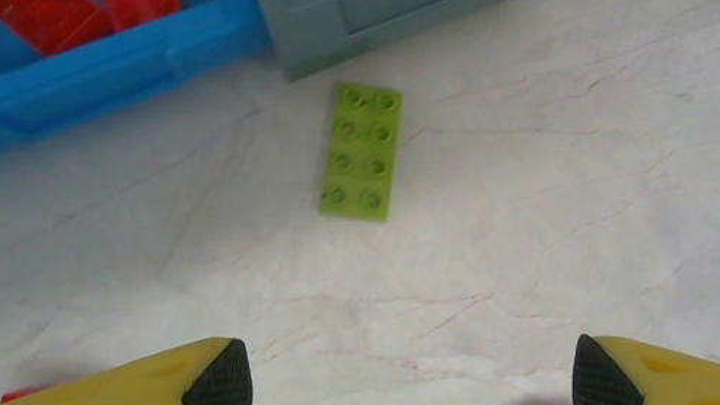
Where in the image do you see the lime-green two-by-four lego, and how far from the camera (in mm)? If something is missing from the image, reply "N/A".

360,152, 270mm

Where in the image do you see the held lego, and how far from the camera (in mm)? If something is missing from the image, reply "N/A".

N/A

